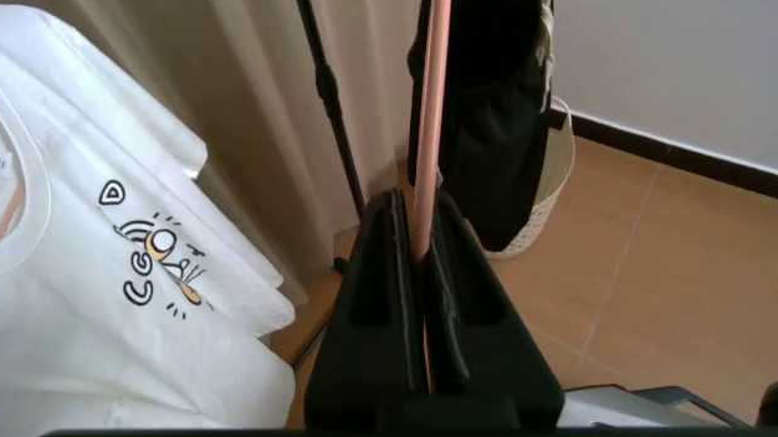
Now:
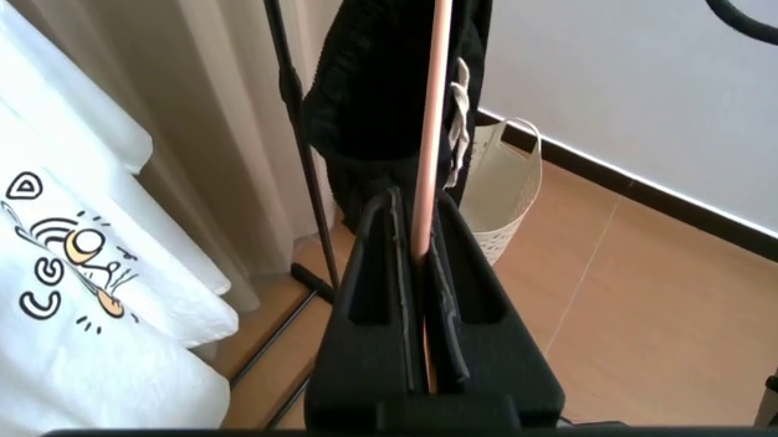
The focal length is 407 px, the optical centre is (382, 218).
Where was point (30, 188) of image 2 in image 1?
[116, 194]
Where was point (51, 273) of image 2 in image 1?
[143, 265]
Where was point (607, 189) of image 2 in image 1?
[644, 158]
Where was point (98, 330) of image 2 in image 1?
[183, 316]
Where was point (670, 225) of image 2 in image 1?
[715, 188]
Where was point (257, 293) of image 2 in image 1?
[305, 287]
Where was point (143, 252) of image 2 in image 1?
[209, 248]
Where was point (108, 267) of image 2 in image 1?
[180, 264]
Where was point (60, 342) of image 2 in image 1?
[156, 325]
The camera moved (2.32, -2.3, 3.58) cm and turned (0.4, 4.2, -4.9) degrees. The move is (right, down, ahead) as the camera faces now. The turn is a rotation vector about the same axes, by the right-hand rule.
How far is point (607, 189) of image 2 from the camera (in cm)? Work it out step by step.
Match in image 1: (644, 158)
Lens distortion: small
Corrected for the turn = (644, 158) rotated by (-0.4, -4.2, 4.9) degrees = (607, 184)
Parallax in y = 184 - 189 = -5 px, too small to triangulate
Depth by eye ≈ 150.7 cm
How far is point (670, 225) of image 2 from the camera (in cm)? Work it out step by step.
Match in image 1: (715, 188)
Lens distortion: small
Corrected for the turn = (715, 188) rotated by (-0.4, -4.2, 4.9) degrees = (669, 218)
Parallax in y = 218 - 225 = -7 px, too small to triangulate
Depth by eye ≈ 141.8 cm
